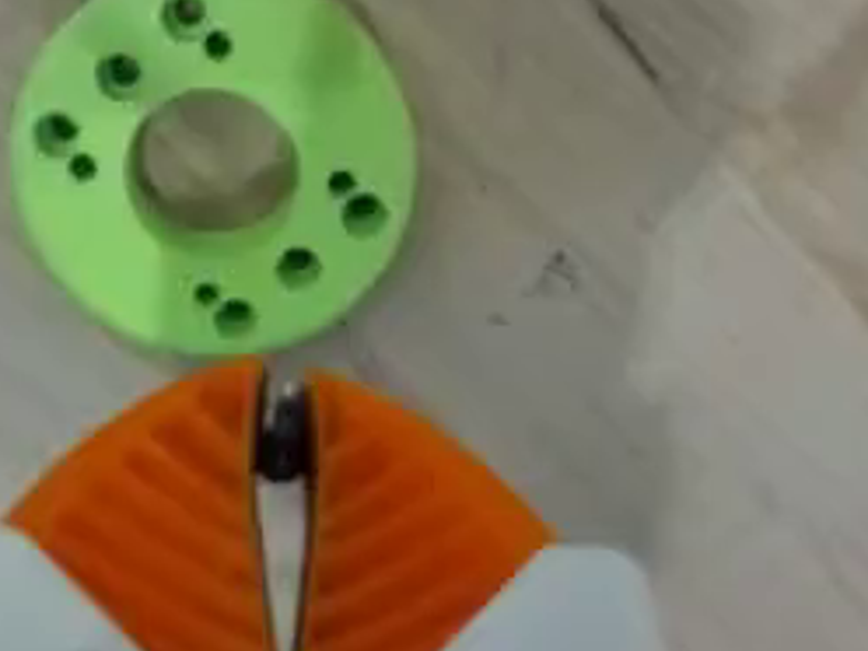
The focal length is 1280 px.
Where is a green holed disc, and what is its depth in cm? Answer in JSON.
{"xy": [201, 26], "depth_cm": 26.9}
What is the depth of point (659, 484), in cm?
33.1
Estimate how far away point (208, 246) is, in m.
0.294
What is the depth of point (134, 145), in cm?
28.1
